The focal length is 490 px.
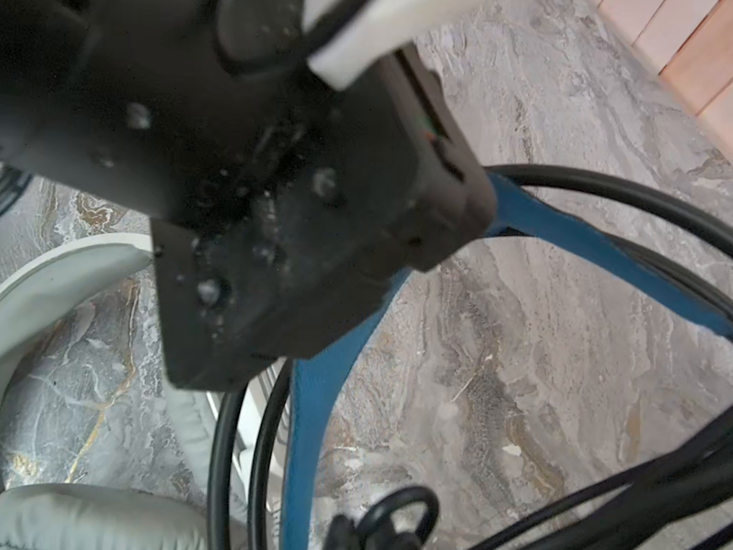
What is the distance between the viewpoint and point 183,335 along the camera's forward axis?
94 mm

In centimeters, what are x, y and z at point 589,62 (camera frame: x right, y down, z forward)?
(24.9, -22.4, 54.3)

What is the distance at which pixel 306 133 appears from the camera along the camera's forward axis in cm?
8.3

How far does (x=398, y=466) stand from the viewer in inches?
12.72

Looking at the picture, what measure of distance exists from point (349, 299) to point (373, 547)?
0.039m

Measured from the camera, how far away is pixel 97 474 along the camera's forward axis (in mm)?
294

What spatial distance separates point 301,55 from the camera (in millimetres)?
75

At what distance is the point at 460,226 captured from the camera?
8.3 centimetres

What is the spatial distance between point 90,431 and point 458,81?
0.431 m

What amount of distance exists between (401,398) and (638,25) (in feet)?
1.763

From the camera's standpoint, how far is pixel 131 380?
1.051ft

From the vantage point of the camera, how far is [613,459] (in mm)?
349

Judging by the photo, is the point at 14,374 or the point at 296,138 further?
the point at 14,374

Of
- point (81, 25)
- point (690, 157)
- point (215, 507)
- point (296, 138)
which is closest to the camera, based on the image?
point (81, 25)

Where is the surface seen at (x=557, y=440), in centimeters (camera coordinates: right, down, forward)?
(13.4, 10.9, 34.8)

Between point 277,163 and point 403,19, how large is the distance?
3.1 centimetres

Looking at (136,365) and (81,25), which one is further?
(136,365)

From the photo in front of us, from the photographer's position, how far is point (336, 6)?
7.2 cm

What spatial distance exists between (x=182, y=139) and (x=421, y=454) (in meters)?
0.293

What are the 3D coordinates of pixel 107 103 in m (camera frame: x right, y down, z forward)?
(-0.036, -0.023, 0.066)

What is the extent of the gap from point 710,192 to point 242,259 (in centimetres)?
53.8

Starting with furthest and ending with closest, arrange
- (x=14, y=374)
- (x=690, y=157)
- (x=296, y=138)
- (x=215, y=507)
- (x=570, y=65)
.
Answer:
(x=570, y=65), (x=690, y=157), (x=14, y=374), (x=215, y=507), (x=296, y=138)

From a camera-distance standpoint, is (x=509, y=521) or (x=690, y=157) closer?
(x=509, y=521)
